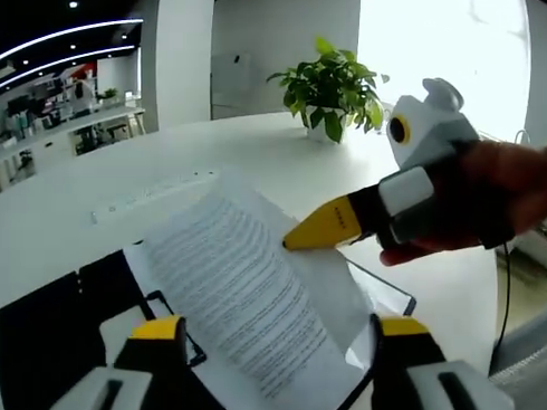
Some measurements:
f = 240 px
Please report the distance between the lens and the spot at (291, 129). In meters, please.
0.967 m
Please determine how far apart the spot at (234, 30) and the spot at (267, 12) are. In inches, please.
24.6 in
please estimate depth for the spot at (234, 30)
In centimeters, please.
272.7 cm
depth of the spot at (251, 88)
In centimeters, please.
293.0 cm
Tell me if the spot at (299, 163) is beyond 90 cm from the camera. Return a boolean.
false
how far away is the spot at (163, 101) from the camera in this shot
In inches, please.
90.8 in
